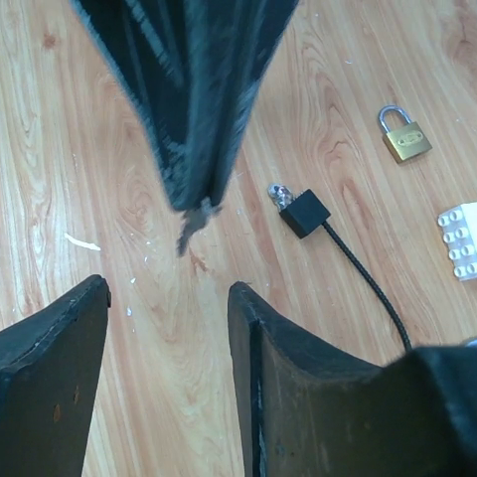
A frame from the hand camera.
Forward distance along the gripper's axis, fingertips to the brass padlock? -> 25.1 cm
Align with the brass padlock: left or right? -> right
